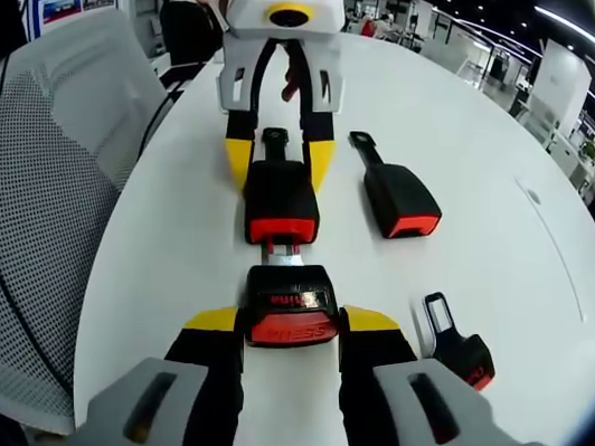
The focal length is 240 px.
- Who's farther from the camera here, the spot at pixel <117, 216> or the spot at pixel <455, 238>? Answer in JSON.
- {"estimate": "spot at pixel <455, 238>"}
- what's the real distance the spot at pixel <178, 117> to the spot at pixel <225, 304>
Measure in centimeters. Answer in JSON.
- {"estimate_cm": 27.3}
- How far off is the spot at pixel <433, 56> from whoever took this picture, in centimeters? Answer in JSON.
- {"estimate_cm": 104.7}
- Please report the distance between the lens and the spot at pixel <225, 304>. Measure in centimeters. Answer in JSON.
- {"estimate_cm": 13.9}
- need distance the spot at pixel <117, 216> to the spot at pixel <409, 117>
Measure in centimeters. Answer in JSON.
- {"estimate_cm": 43.1}
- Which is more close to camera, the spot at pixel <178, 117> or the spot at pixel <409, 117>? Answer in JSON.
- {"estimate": "spot at pixel <178, 117>"}
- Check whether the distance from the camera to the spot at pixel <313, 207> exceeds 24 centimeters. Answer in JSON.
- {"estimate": false}
